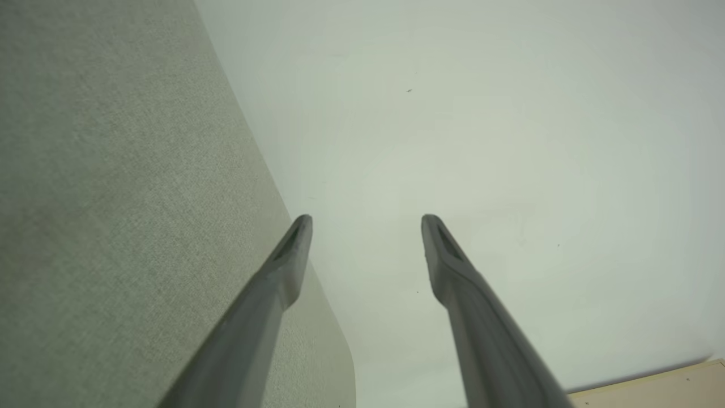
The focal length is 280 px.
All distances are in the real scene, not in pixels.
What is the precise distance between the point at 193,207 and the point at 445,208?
0.55 metres

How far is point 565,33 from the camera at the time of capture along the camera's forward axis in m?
0.46

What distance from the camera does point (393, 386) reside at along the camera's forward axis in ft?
3.56

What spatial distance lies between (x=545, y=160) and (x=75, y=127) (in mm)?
715

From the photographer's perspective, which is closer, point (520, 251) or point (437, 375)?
point (520, 251)

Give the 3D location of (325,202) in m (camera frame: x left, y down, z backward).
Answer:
(0.077, 0.015, -0.606)

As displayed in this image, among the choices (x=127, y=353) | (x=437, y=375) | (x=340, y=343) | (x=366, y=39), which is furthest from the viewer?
(x=437, y=375)

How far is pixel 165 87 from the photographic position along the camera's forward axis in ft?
0.64

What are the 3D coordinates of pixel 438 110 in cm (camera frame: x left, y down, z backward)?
(-14.6, -15.9, -52.1)

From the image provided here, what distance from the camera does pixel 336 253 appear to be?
2.255ft

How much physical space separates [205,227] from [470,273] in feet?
0.64

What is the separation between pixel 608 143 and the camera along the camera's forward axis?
574mm

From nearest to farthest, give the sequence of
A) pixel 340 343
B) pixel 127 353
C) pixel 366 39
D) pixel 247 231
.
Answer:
pixel 127 353 → pixel 247 231 → pixel 366 39 → pixel 340 343

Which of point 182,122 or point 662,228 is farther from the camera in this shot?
point 662,228

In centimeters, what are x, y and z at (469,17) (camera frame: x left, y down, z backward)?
(-17.7, -29.0, -44.3)

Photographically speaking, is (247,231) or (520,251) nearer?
(247,231)

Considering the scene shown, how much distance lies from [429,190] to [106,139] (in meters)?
0.55

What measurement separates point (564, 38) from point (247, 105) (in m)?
0.57

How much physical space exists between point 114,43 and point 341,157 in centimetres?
41.2

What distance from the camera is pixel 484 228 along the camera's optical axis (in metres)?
0.68

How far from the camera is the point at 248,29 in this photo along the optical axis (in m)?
0.43

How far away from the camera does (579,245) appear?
2.416ft

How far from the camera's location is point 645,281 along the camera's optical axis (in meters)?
0.77
